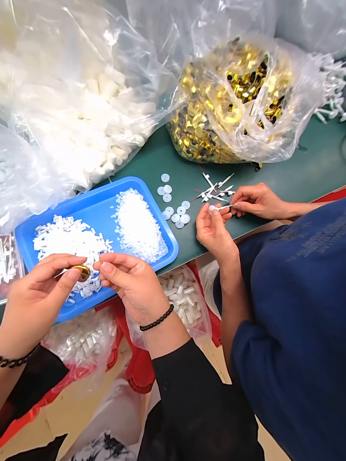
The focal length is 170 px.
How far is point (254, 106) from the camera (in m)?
0.309
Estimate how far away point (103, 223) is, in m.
0.344
